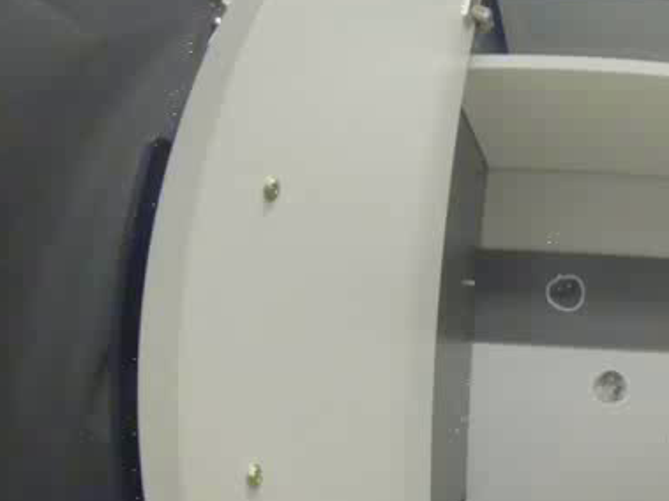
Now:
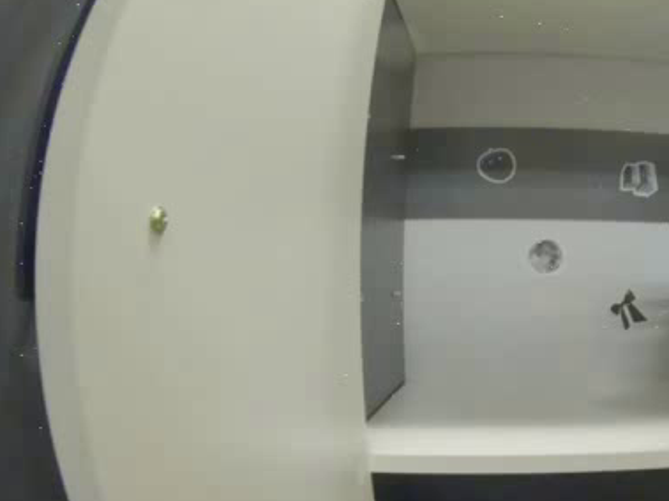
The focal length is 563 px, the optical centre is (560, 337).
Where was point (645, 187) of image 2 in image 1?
out of view
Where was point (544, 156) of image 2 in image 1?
[613, 283]
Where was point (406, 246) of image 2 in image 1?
[474, 371]
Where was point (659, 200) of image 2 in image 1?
out of view
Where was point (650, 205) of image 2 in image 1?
out of view
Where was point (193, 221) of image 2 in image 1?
[277, 457]
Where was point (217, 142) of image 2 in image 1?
[294, 370]
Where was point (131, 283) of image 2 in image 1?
out of view
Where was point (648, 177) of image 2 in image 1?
out of view
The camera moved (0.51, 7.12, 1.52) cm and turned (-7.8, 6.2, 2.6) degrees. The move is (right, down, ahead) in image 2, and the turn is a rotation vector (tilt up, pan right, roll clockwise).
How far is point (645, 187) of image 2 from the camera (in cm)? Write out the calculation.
Match in image 1: out of view, so can't triangulate
Depth: about 58.2 cm
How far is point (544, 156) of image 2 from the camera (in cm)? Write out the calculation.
Match in image 1: (613, 283)
Lens distortion: too large to triangulate
Depth: about 56.5 cm
